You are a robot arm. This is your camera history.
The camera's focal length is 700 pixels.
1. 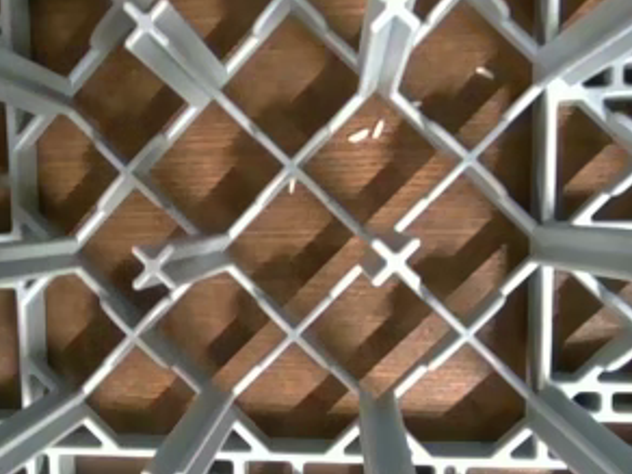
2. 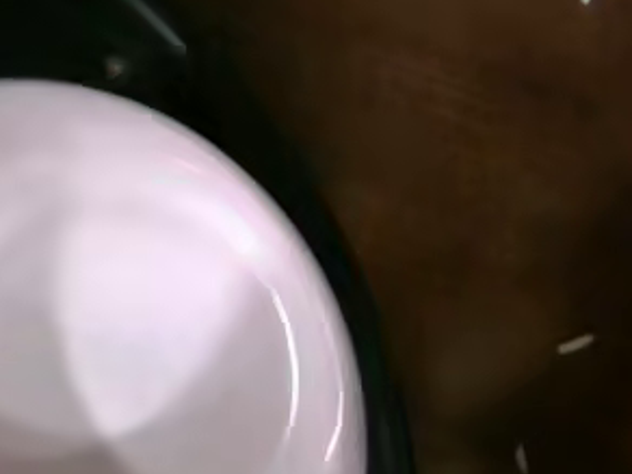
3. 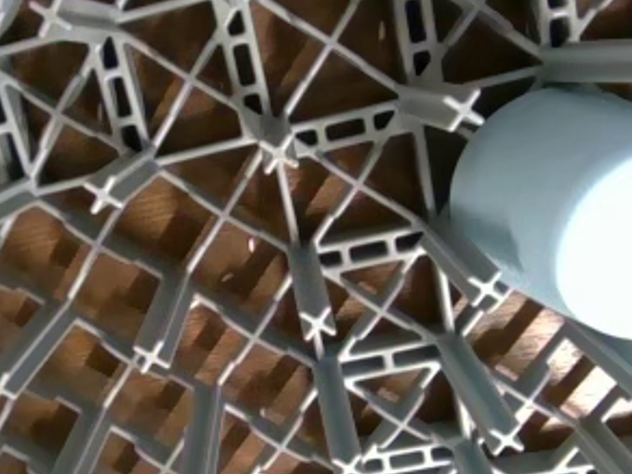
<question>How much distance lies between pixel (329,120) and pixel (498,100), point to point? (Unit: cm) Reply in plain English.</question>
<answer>The direct distance between pixel (329,120) and pixel (498,100) works out to 6.4 cm.</answer>
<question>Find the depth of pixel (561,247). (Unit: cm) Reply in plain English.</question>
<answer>Measured from the camera, pixel (561,247) is 20.0 cm away.</answer>
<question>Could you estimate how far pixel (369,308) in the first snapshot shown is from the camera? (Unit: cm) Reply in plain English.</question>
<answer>The distance from the camera to pixel (369,308) in the first snapshot shown is 24.6 cm.</answer>
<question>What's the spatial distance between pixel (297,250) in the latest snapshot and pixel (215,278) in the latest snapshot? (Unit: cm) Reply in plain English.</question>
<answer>The estimated distance from pixel (215,278) in the latest snapshot to pixel (297,250) in the latest snapshot is 4.3 cm.</answer>
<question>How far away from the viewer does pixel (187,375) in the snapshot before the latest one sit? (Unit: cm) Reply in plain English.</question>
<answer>Pixel (187,375) in the snapshot before the latest one has a depth from the camera of 16.4 cm.</answer>
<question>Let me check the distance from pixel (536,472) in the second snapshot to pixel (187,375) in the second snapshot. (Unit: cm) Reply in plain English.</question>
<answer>The distance of pixel (536,472) in the second snapshot from pixel (187,375) in the second snapshot is about 8.2 cm.</answer>
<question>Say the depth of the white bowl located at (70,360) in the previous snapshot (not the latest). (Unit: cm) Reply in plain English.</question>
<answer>The estimated depth of the white bowl located at (70,360) in the previous snapshot (not the latest) from the camera is 16.6 cm.</answer>
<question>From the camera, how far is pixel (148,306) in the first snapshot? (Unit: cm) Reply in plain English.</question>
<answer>The distance between the lens and pixel (148,306) in the first snapshot is 24.7 cm.</answer>
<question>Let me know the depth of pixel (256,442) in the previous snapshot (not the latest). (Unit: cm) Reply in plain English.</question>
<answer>Pixel (256,442) in the previous snapshot (not the latest) sits 16.1 cm from the camera.</answer>
